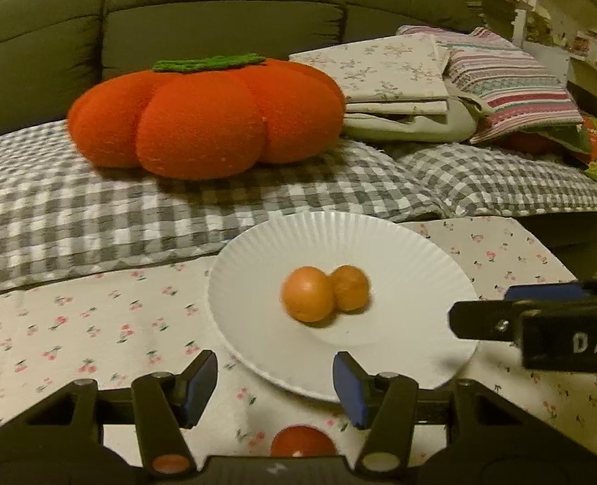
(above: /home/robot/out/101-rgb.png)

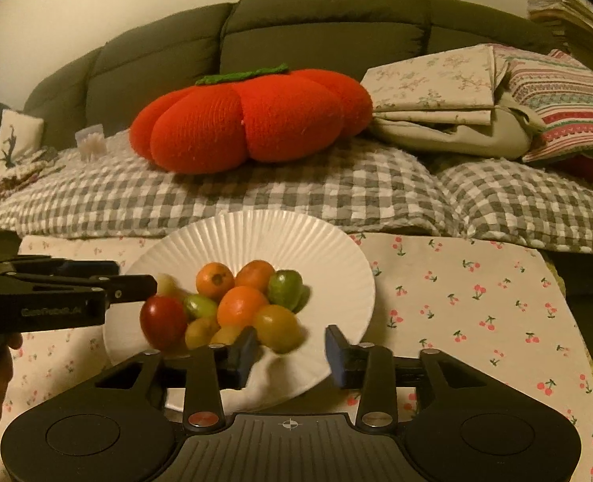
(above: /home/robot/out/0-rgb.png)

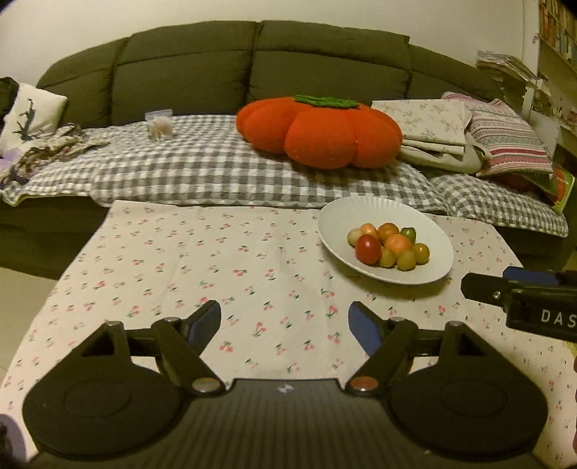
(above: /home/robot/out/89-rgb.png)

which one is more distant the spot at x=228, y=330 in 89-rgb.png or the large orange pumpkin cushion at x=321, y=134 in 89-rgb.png large orange pumpkin cushion at x=321, y=134 in 89-rgb.png
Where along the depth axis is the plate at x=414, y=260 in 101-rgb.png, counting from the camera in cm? 32
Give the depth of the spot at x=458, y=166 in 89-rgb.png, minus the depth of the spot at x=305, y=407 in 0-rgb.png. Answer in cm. 41
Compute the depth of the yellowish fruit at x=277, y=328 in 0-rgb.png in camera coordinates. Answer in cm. 18
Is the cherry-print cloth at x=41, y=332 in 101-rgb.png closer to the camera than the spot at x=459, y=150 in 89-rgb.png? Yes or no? Yes
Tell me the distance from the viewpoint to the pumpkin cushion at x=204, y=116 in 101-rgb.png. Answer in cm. 31
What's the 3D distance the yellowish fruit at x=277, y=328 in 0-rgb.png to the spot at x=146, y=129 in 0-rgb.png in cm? 32
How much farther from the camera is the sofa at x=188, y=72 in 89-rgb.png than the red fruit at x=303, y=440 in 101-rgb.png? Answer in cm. 62
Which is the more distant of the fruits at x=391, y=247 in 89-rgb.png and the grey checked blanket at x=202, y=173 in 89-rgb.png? grey checked blanket
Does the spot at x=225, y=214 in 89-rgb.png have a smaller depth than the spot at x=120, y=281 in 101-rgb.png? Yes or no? No
